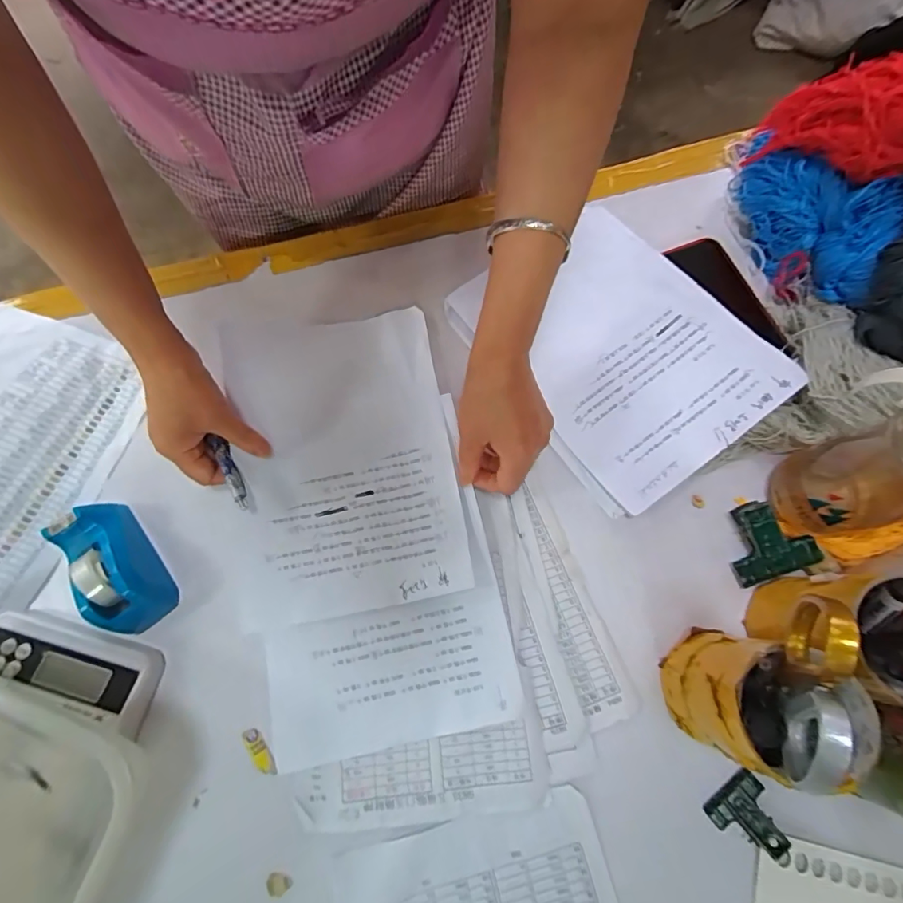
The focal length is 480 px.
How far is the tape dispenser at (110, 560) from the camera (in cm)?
41.6
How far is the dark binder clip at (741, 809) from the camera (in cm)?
36.3
